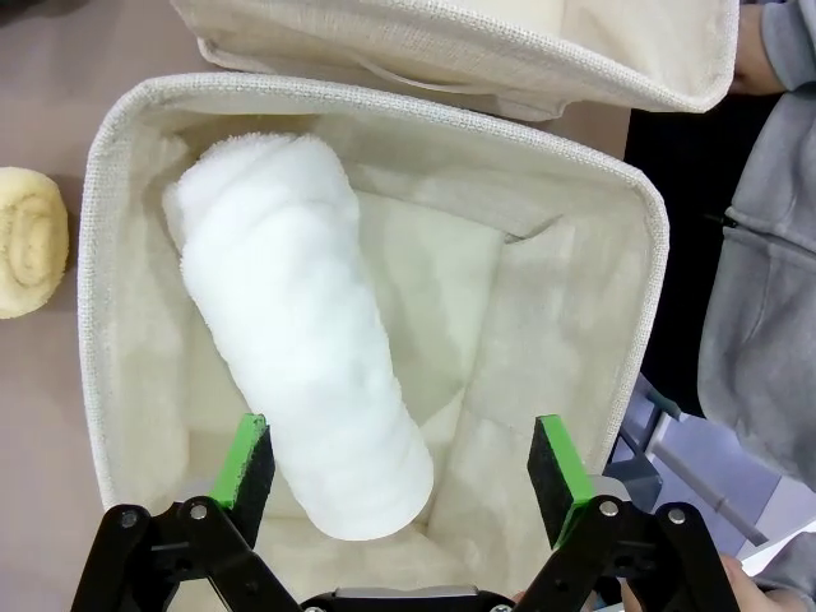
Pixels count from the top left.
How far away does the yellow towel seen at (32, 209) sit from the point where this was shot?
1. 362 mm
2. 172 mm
2
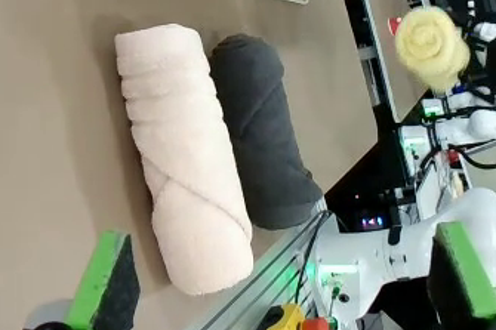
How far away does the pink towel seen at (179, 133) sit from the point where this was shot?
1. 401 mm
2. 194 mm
1
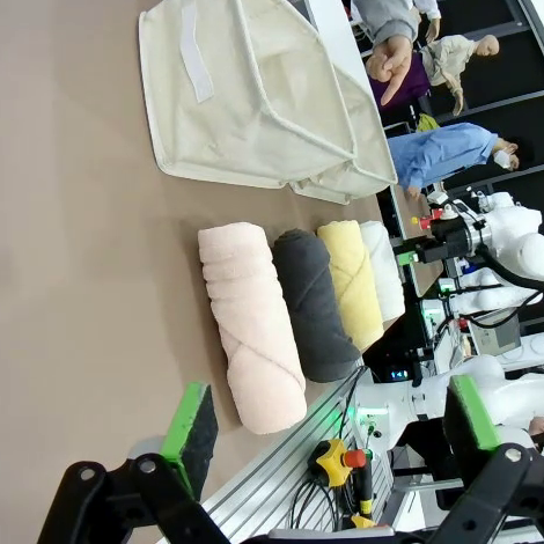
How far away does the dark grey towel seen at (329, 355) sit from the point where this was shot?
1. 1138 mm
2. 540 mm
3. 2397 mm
2
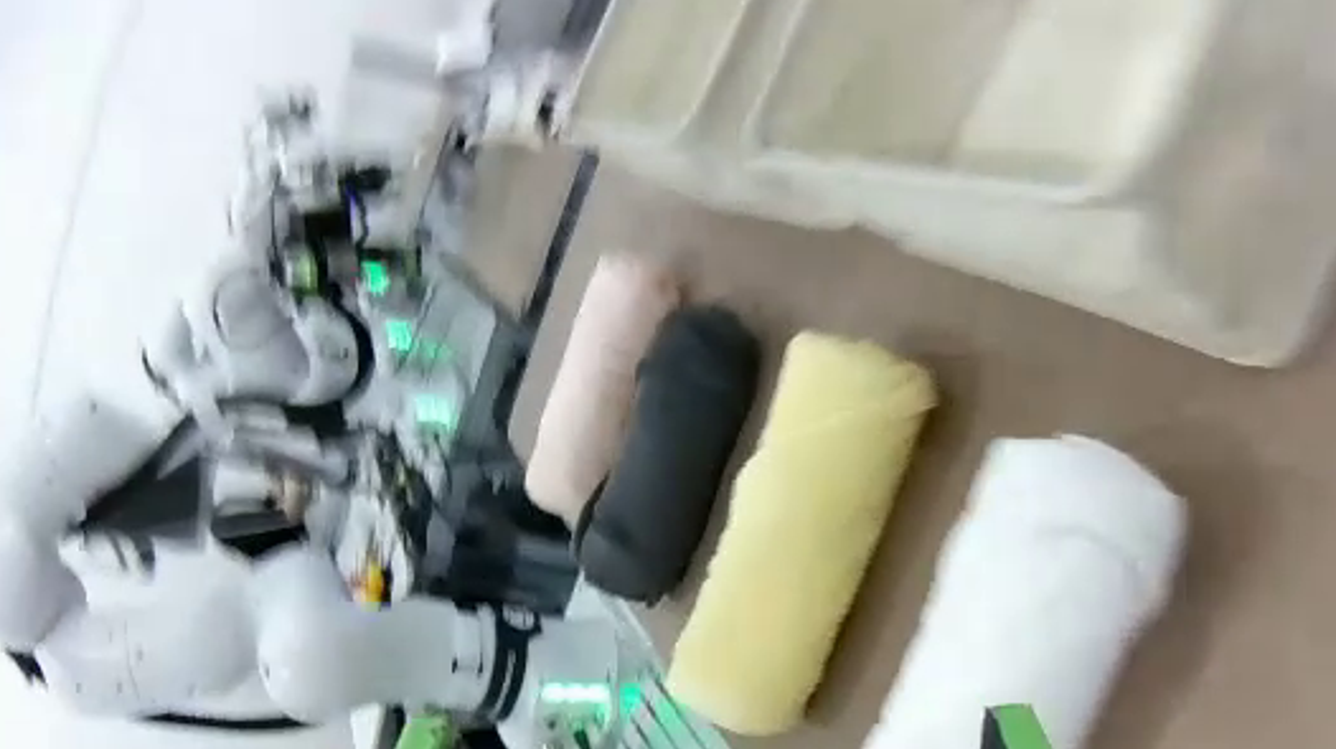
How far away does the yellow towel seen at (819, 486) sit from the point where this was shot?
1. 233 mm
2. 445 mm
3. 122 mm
2
